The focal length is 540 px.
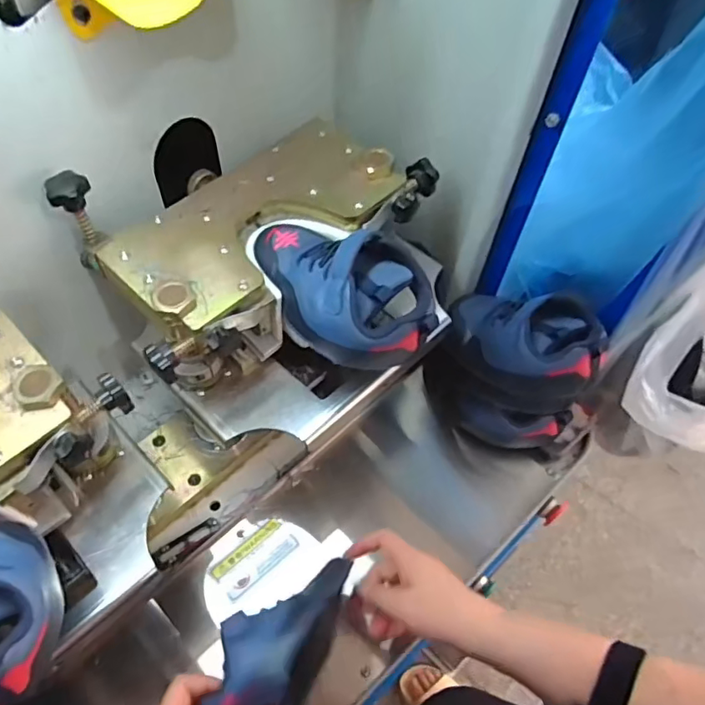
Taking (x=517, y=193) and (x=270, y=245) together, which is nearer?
(x=270, y=245)

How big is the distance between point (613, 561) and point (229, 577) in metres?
1.17

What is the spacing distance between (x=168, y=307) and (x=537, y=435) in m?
0.42

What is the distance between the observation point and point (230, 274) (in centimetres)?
48.5

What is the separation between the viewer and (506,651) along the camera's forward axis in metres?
0.39

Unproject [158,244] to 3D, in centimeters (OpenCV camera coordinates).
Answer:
(-18.2, -9.7, 50.4)

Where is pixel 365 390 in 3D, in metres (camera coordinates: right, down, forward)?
(0.011, 0.041, 0.534)

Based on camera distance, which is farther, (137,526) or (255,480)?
(255,480)

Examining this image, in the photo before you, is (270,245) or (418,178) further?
(418,178)

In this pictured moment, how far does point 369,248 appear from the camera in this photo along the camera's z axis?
0.47 m

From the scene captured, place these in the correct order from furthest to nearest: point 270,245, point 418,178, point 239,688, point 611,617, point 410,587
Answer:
point 611,617 → point 418,178 → point 270,245 → point 410,587 → point 239,688

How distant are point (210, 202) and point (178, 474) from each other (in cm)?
29.7

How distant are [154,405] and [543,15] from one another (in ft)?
1.81

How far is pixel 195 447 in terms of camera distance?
2.049 feet

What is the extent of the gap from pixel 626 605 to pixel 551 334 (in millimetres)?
1100

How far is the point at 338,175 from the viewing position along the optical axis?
0.57 metres

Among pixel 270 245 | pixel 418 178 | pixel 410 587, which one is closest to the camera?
pixel 410 587

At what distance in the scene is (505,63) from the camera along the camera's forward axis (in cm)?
52.1

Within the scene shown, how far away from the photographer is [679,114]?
538 mm

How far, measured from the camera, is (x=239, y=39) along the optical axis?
57.2 cm

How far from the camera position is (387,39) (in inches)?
23.89

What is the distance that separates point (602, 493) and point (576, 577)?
0.24 m

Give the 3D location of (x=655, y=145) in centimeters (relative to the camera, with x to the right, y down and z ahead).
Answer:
(27.7, -18.6, 56.8)
